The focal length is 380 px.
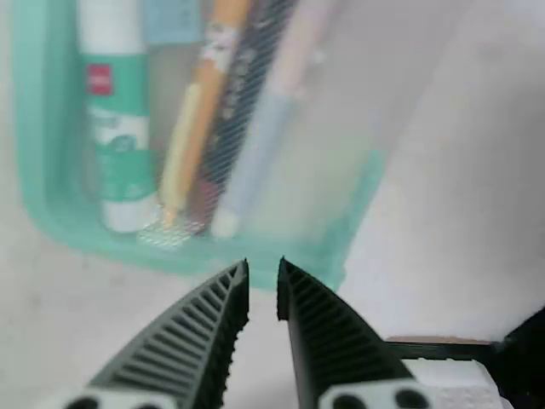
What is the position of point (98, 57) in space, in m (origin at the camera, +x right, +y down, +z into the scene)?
(-0.062, -0.053, 0.138)

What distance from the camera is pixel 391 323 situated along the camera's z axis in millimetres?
206

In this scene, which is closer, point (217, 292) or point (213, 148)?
point (217, 292)

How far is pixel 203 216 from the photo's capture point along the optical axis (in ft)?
0.571

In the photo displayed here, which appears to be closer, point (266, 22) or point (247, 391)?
point (266, 22)

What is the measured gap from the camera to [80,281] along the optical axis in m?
0.181

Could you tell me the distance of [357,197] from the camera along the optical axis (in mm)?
171

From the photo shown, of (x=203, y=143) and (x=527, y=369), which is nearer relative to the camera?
(x=203, y=143)

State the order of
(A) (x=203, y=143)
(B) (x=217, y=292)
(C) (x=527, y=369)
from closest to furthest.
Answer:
(B) (x=217, y=292)
(A) (x=203, y=143)
(C) (x=527, y=369)

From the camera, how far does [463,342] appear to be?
0.213 metres

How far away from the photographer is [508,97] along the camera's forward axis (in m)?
0.153

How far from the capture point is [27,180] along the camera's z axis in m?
0.157

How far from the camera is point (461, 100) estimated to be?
0.154 m

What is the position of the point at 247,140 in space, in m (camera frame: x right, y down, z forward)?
(-0.010, -0.027, 0.158)

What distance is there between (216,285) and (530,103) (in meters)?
0.142

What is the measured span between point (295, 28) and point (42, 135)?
0.343ft

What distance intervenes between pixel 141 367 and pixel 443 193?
0.463 ft

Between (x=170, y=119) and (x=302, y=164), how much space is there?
0.057 metres

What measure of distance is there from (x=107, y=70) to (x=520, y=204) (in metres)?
0.181

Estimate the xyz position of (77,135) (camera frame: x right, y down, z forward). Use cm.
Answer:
(-7.9, -2.8, 15.6)

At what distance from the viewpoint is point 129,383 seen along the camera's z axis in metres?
0.084

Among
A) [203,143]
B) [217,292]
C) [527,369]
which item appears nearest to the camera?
[217,292]

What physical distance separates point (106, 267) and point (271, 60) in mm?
118
